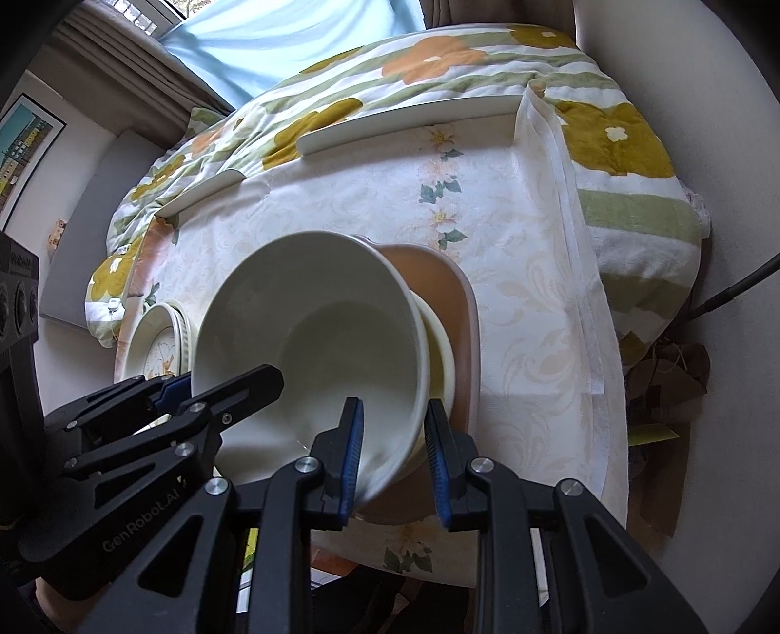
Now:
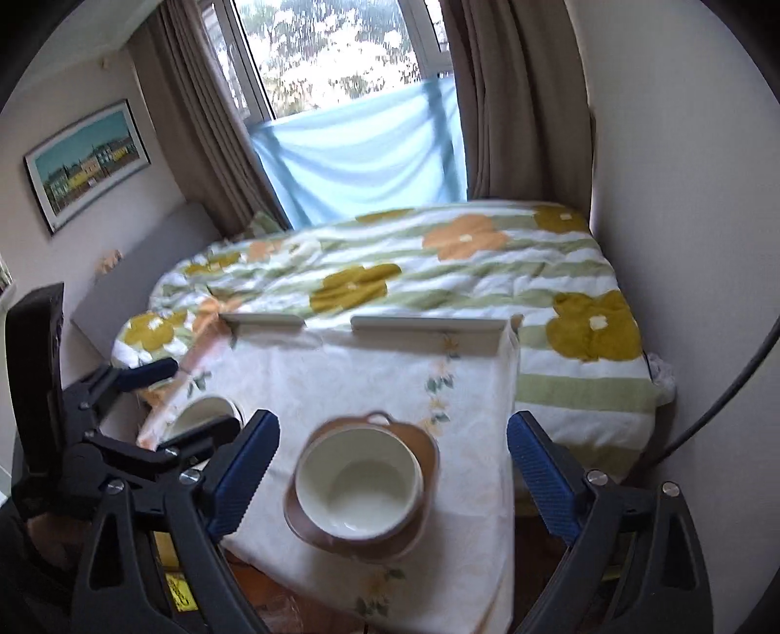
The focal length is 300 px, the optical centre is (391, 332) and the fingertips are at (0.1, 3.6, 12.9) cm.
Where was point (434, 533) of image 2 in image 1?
[483, 434]
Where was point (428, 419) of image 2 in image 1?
[433, 241]
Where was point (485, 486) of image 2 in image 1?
[550, 340]
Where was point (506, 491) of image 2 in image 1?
[594, 348]
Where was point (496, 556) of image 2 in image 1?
[587, 462]
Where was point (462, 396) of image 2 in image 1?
[478, 201]
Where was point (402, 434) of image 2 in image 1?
[392, 258]
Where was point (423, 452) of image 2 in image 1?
[439, 290]
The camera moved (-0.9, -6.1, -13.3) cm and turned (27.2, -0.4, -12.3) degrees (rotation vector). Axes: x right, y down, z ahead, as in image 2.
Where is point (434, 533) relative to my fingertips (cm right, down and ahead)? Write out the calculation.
Match in image 1: (483, 434)
Lens distortion: too large to triangulate
Depth by eye ≈ 25.7 cm
Right of the camera ≈ 4.5 cm
Down from the camera ≈ 20.9 cm
Offset = (right, down, depth) - fingertips = (4.5, 20.9, 25.7) - (0.1, 3.6, 12.9) = (4.4, 17.3, 12.8) cm
If I closed now, would that point be between the fingertips? no
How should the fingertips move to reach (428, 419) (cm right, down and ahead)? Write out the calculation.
Match in image 1: (433, 241)
Lens distortion: too large to triangulate
Depth by eye ≈ 36.4 cm
Right of the camera ≈ 4.7 cm
Down from the camera ≈ 10.9 cm
Offset = (right, down, depth) - fingertips = (4.7, 10.9, 36.4) - (0.1, 3.6, 12.9) = (4.6, 7.3, 23.5) cm
If I closed now, would that point be between the fingertips? no
